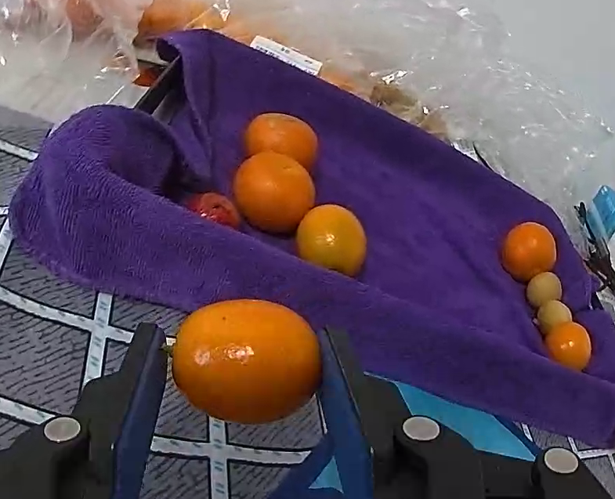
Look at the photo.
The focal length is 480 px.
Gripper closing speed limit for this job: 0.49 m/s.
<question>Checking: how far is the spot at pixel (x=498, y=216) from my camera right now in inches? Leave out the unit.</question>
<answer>14.6</answer>
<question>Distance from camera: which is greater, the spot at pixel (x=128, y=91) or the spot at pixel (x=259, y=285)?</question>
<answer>spot at pixel (x=128, y=91)</answer>
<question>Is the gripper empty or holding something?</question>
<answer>Holding something</answer>
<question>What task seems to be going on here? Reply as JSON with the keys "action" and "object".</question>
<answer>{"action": "pick and place", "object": "orange fruit"}</answer>
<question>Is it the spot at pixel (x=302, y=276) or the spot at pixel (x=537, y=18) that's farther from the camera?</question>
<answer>spot at pixel (x=537, y=18)</answer>
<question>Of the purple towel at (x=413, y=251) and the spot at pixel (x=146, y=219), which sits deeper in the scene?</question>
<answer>purple towel at (x=413, y=251)</answer>
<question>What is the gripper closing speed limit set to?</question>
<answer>0.49 m/s</answer>
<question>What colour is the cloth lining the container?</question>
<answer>The cloth is purple.</answer>
